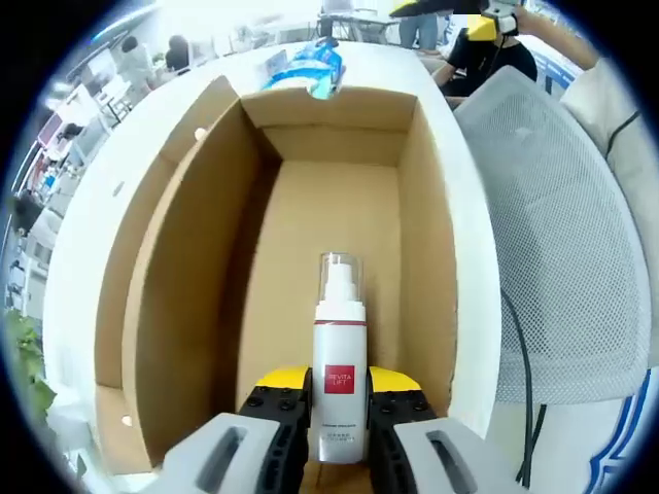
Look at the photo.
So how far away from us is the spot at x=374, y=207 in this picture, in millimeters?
194
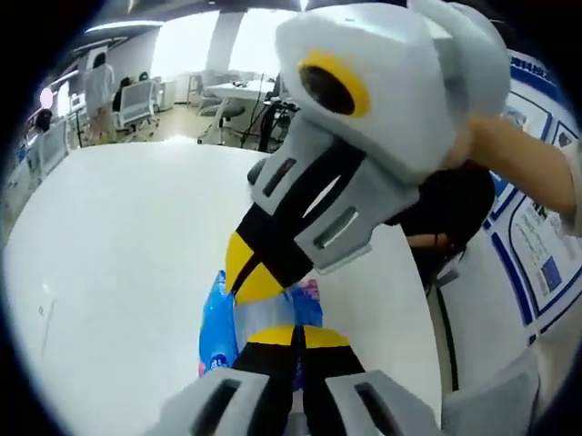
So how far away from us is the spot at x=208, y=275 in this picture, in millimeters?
194
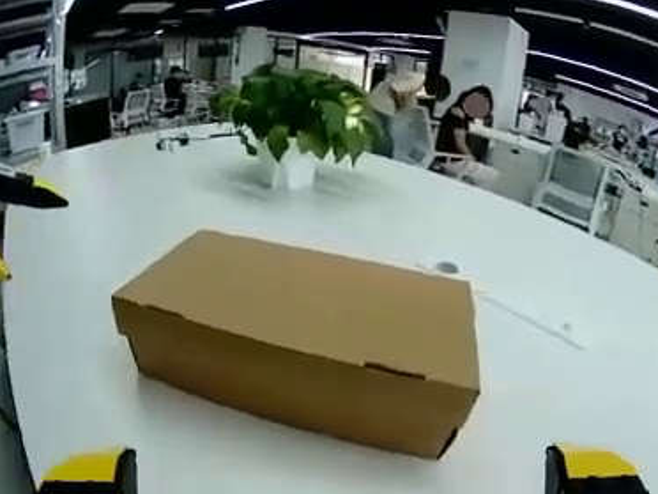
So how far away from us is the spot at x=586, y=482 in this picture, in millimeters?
64
